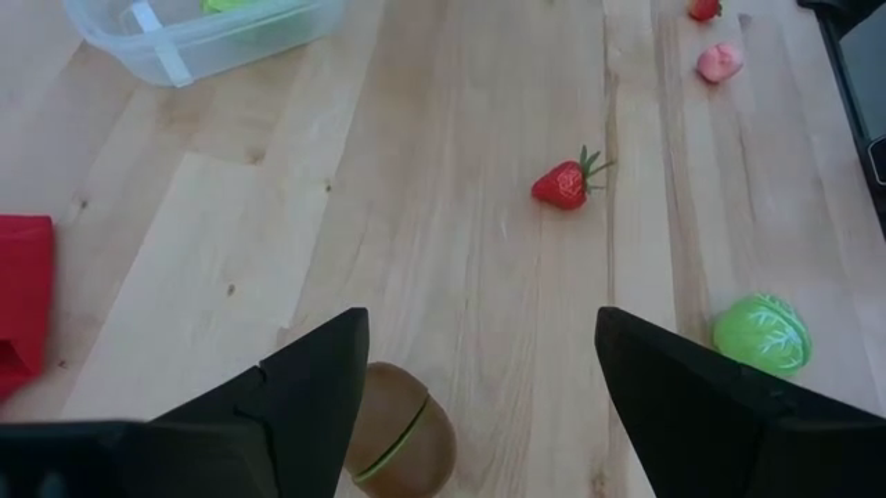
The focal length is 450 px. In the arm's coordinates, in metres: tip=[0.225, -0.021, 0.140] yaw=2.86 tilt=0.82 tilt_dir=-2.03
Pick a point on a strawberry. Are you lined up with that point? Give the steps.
Strawberry: at (566, 183)
Spot straight below the gripper: (426, 397)
Gap right in the image ≈ 0.089 m
Gap up in the image ≈ 0.135 m
Image right, in the arm's axes = (cos(yaw), sin(yaw)) = (cos(2.86), sin(2.86)) = (-0.961, 0.278)
Image up, in the arm's axes = (-sin(yaw), cos(yaw)) = (-0.278, -0.961)
Move = gap right × image right + gap up × image up = 0.089 × (-0.961, 0.278) + 0.135 × (-0.278, -0.961) = (-0.123, -0.105) m
New position = tip + move = (0.225, -0.021) + (-0.123, -0.105) = (0.102, -0.126) m
Length of the move = √((-0.123)² + (-0.105)²) = 0.162 m
Lined up (within 0.02 m)? 0.162 ≥ 0.02, so no
